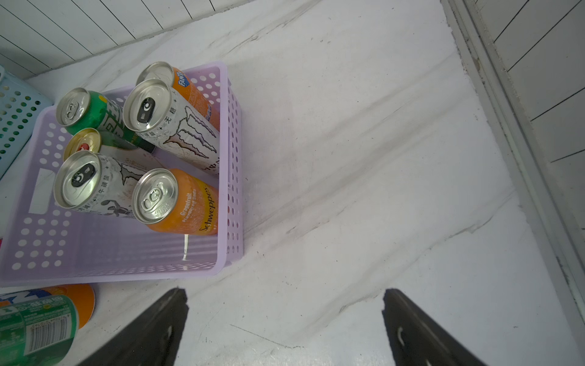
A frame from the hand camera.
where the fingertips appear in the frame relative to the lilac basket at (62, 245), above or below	below
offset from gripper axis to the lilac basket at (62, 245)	left 368 millimetres; down 148 millimetres
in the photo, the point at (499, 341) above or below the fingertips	below
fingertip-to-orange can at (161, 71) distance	281 millimetres
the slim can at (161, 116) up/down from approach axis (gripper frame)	up 54 millimetres
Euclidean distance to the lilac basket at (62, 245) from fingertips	440 millimetres
